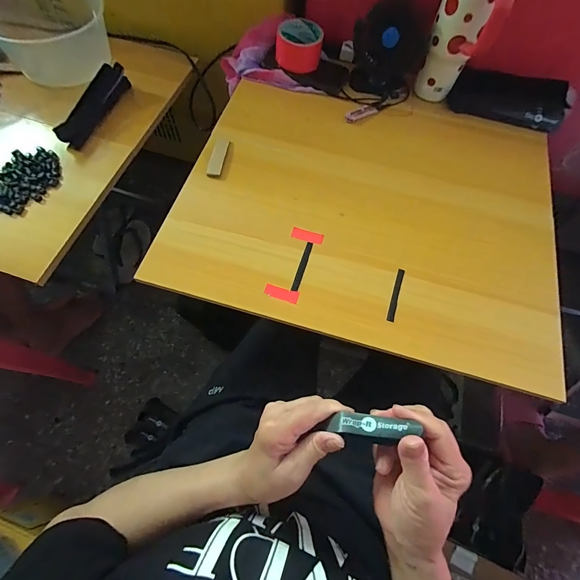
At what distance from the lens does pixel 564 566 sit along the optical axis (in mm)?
813

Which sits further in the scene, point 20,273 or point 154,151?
point 154,151

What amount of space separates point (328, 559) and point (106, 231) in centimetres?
110.1

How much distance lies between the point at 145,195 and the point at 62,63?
0.524 metres

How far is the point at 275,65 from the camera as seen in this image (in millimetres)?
661

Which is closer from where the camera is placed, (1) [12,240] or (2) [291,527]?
(2) [291,527]

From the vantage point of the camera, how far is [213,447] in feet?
1.458

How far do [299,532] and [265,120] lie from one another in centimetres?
61.5

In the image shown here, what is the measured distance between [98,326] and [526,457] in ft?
4.075

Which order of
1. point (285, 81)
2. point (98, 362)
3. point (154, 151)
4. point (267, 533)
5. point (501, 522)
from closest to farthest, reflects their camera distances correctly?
point (267, 533), point (285, 81), point (501, 522), point (98, 362), point (154, 151)

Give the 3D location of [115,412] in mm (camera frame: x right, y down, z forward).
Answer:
(-495, 349, 909)

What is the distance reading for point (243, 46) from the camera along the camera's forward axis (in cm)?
66.6

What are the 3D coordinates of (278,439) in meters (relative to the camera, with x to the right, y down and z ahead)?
(-0.010, 0.131, 0.280)

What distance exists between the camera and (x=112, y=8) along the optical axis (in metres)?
0.776

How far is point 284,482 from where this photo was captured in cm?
28.2

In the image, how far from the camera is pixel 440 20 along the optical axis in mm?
530

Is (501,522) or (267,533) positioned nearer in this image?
(267,533)

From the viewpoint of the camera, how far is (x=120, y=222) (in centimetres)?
114.8

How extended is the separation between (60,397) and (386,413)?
3.187 ft

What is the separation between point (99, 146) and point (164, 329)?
54.3cm

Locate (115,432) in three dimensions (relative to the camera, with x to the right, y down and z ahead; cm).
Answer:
(-48.3, 39.4, 88.5)

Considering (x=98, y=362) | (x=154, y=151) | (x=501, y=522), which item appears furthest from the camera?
(x=154, y=151)

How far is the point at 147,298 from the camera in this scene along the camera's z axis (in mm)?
1013
